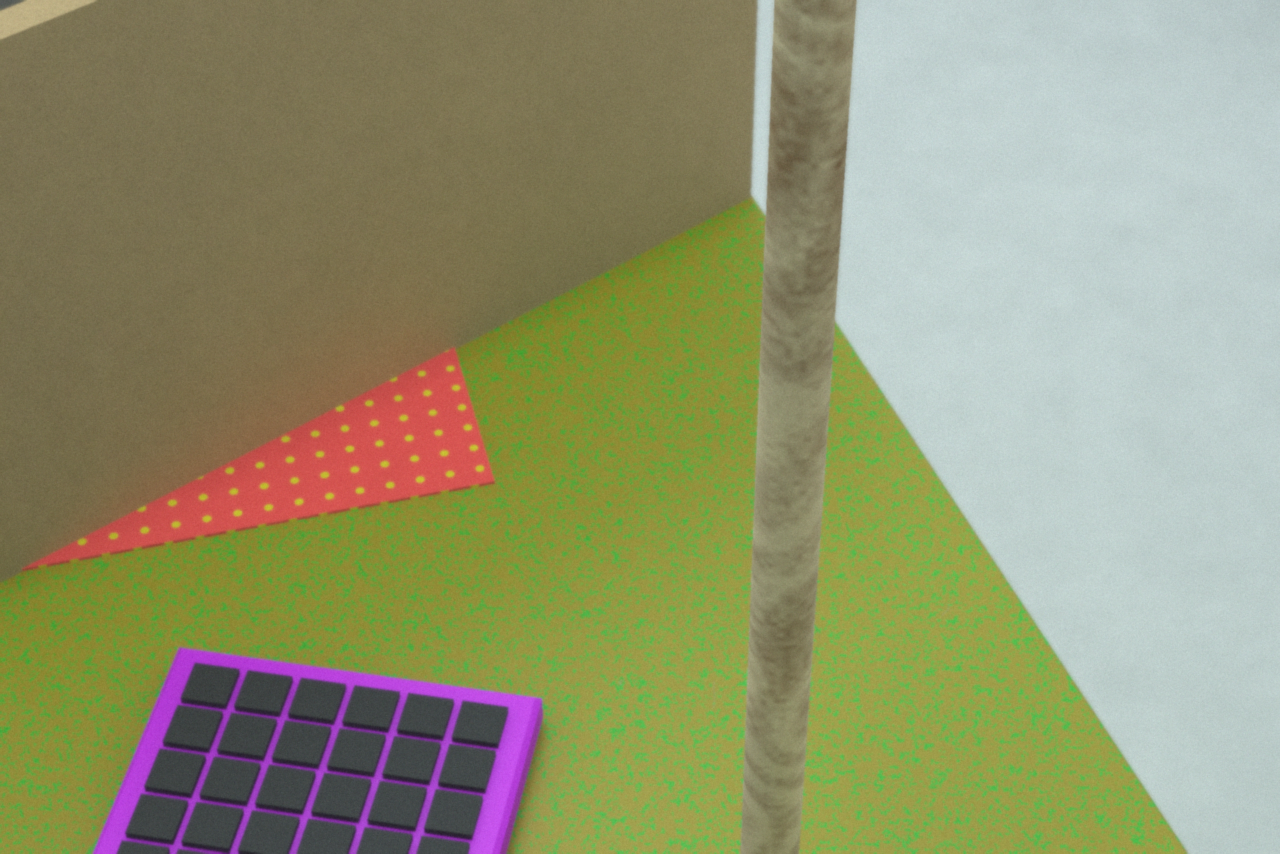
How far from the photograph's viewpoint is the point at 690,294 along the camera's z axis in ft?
3.276

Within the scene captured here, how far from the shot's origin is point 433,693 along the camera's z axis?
830 millimetres

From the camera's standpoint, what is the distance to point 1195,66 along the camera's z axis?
2.426 meters

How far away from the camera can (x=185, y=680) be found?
83.5 centimetres

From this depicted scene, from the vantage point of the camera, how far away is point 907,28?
2.476m

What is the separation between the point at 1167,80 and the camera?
241.0 cm

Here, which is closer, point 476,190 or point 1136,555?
point 476,190

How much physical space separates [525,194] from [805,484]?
16.03 inches

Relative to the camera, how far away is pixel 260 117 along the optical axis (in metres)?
0.839

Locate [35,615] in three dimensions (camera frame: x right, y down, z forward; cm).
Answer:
(-21.8, 6.8, 87.5)

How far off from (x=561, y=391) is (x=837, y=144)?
0.467 metres

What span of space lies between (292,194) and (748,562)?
0.213 metres

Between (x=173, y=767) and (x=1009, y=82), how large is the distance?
1.748 metres

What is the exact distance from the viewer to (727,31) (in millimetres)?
972

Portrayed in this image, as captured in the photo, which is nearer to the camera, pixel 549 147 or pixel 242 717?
pixel 242 717

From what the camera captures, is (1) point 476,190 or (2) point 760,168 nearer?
(1) point 476,190

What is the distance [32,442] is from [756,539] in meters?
0.366

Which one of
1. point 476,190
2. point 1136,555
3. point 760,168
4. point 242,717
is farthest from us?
point 760,168

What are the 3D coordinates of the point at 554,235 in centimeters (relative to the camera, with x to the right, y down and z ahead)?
(-3.4, -7.7, 97.5)

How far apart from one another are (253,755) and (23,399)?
151 mm

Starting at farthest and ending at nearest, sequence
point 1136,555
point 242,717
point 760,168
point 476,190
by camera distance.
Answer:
point 760,168, point 1136,555, point 476,190, point 242,717

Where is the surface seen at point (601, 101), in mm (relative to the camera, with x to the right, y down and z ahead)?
(-15, -127, 947)

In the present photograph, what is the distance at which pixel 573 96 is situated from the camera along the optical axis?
36.82 inches
